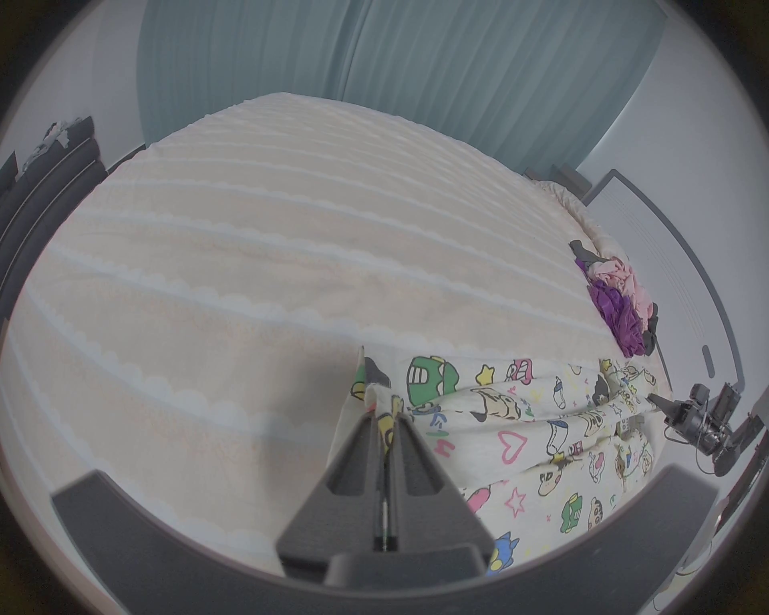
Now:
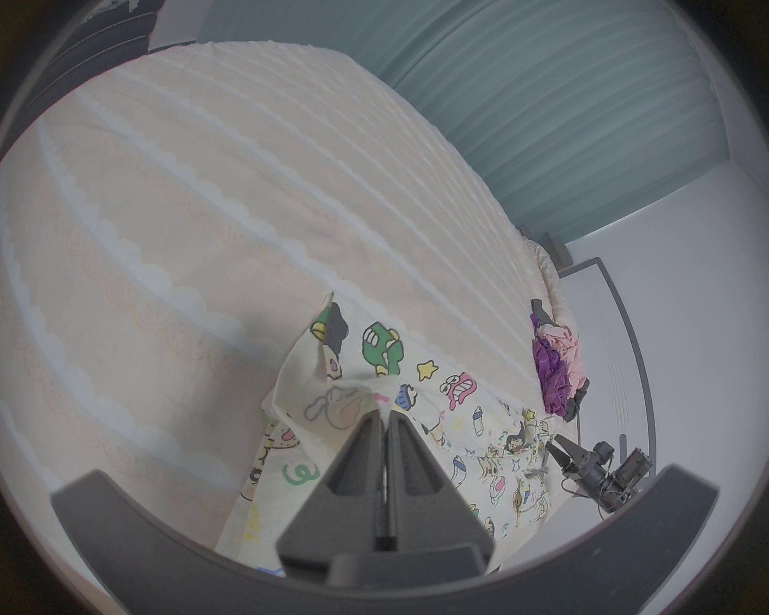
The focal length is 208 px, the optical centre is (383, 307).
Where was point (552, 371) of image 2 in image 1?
[619, 312]
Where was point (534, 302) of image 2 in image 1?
[572, 245]
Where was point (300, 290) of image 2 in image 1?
[329, 358]
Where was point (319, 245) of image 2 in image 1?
[331, 301]
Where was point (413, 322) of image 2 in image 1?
[458, 336]
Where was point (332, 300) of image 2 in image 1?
[364, 356]
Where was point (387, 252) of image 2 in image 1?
[403, 272]
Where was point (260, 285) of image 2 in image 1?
[288, 369]
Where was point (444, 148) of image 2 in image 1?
[416, 132]
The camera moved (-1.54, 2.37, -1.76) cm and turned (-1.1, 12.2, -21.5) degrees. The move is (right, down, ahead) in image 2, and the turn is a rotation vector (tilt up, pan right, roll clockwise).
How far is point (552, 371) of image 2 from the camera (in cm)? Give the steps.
In image 1: (619, 312)
Lens distortion: too large to triangulate
Estimated depth ≈ 45.9 cm
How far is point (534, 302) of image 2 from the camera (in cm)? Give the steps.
In image 1: (572, 245)
Lens distortion: too large to triangulate
Estimated depth ≈ 64.0 cm
